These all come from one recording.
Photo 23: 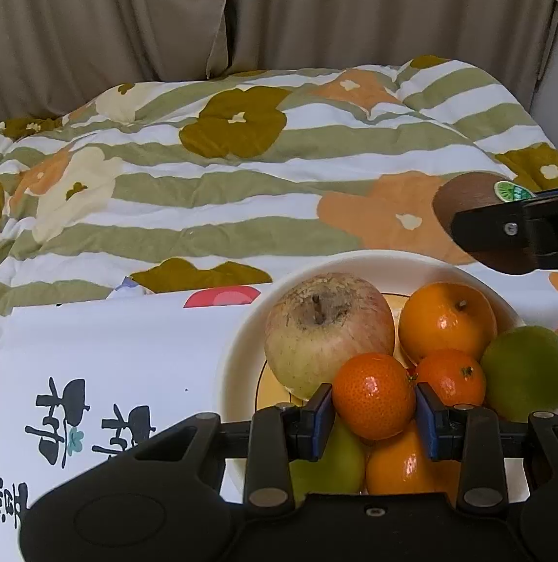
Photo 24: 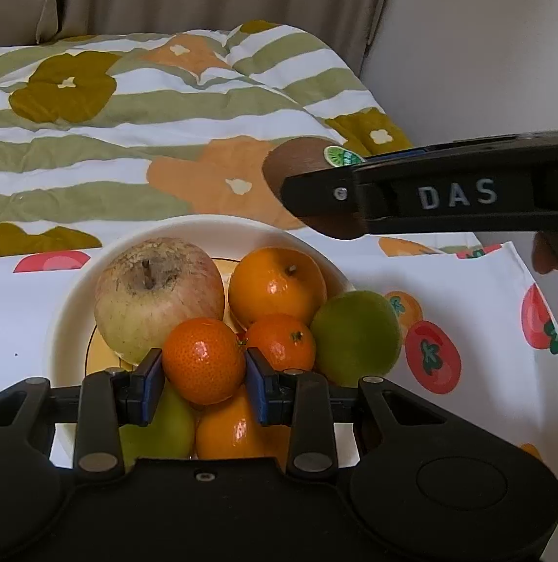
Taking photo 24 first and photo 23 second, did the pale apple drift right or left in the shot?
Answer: right
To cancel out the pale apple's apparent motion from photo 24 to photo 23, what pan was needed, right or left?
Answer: right
